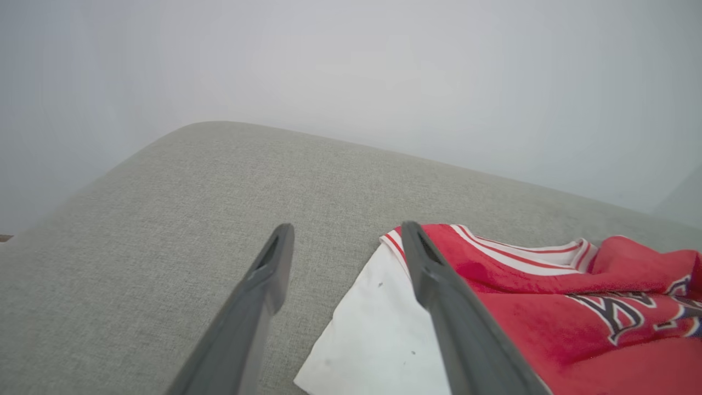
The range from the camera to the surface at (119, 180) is 29.3 cm.
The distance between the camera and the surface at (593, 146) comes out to 54.7 cm.
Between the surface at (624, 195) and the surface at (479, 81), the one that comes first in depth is the surface at (479, 81).
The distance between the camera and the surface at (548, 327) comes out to 18.6 cm.
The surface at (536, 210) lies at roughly 33.3 cm from the camera.
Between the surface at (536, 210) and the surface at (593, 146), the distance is 36.6 cm.
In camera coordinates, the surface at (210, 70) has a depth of 52.2 cm.
